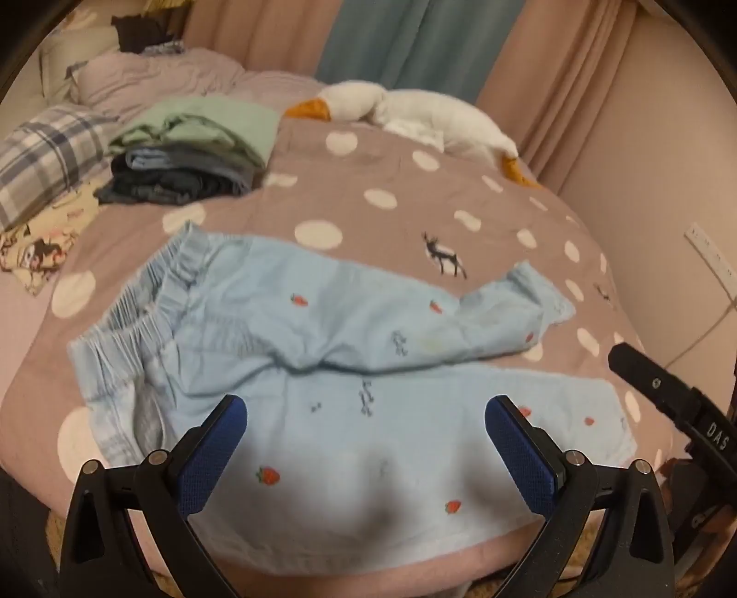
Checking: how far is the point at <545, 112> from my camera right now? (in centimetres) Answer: Maybe 99.0 centimetres.
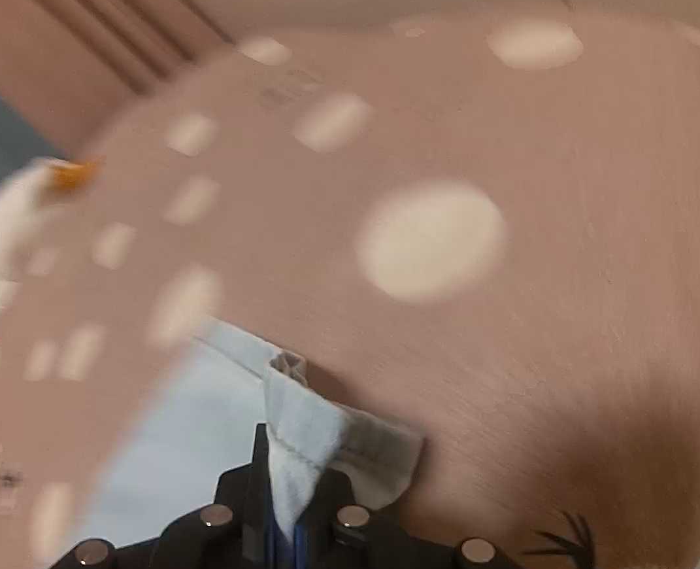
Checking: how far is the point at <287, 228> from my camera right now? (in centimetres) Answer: Maybe 25.2 centimetres.
